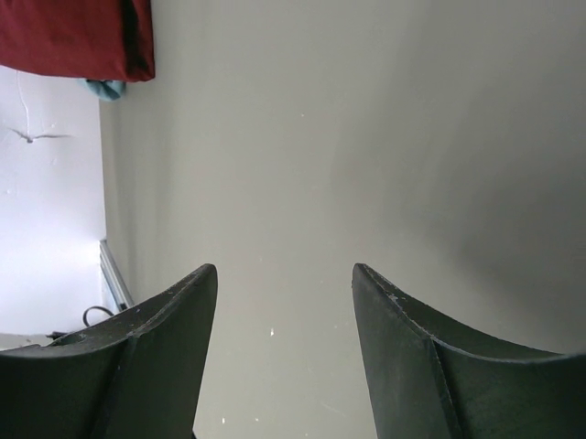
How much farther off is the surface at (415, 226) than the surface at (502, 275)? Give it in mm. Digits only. 28
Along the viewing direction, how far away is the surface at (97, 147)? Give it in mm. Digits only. 747
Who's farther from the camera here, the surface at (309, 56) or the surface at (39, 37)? surface at (39, 37)
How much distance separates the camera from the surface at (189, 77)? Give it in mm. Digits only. 330
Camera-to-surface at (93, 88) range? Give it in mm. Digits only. 472
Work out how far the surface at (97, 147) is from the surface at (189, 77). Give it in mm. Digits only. 524
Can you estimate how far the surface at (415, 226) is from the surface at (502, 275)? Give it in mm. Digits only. 41
